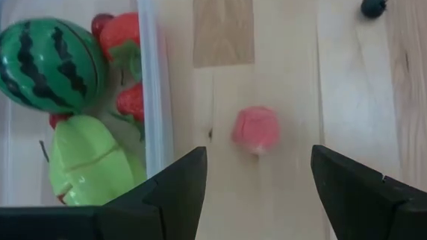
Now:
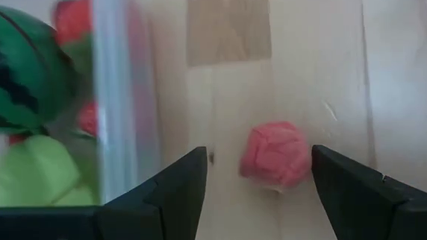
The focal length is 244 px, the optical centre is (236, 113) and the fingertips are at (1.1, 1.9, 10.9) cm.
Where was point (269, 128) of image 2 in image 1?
[251, 110]
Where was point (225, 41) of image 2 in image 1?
[221, 49]
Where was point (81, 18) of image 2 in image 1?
[120, 29]
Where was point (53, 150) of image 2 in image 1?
[94, 125]
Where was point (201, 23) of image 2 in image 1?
[204, 35]
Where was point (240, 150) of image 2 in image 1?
[231, 125]
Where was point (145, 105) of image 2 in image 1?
[163, 94]
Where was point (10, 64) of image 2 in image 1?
[74, 61]
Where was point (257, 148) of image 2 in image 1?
[243, 123]
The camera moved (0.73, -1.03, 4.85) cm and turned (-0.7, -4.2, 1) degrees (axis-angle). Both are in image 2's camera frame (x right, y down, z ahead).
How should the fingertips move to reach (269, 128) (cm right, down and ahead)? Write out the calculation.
In image 1: (251, 110)
Lens distortion: small
Corrected for the turn = (251, 110) rotated by (0.7, 4.2, -1) degrees = (269, 107)
Parallax in y = 107 - 128 = -21 px
Pixels from centre = 107 - 113 = -6 px
Depth = (focal length * move down - pixels from centre * move ahead) / parallax = (244 * (-1.03) - (-6) * 4.85) / (-21) = (-251.32 - (-29.1)) / (-21) = -222.22 / (-21) = 10.6 cm
Right of the camera = (x - centre x) * depth / focal length = (269 - 236) * 10.6 / 244 = 1.4 cm
Down from the camera = (y - centre y) * depth / focal length = (128 - 113) * 10.6 / 244 = 0.7 cm
Offset = (right, down, depth) - fingertips = (1.4, 0.7, 10.6) - (1.1, 1.9, 10.9) = (0.3, -1.2, -0.3) cm
Between the fingers? maybe
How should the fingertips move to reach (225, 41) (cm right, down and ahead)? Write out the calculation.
In image 1: (221, 49)
Lens distortion: small
Corrected for the turn = (221, 49) rotated by (0.7, 4.2, -1) degrees = (238, 46)
Parallax in x = 238 - 225 = 13 px
Pixels from centre = 238 - 236 = 2 px
Depth = (focal length * move right - pixels from centre * move ahead) / parallax = (244 * 0.73 - 2 * 4.85) / 13 = (178.12 - 9.7) / 13 = 168.42 / 13 = 13.0 cm
Right of the camera = (x - centre x) * depth / focal length = (225 - 236) * 13.0 / 244 = -0.6 cm
Down from the camera = (y - centre y) * depth / focal length = (41 - 113) * 13.0 / 244 = -3.8 cm
Offset = (right, down, depth) - fingertips = (-0.6, -3.8, 13.0) - (1.1, 1.9, 10.9) = (-1.7, -5.7, 2.1) cm
Between the fingers? no
